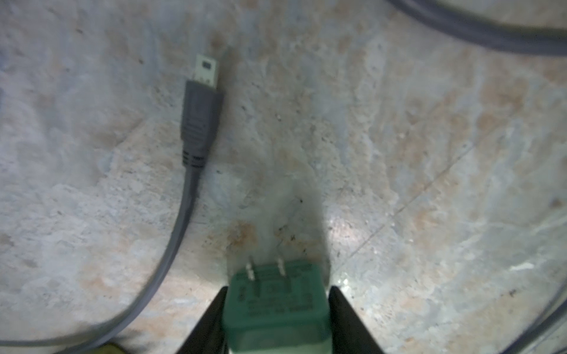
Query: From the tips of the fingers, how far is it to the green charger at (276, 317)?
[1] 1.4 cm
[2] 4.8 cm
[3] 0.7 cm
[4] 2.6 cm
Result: 4
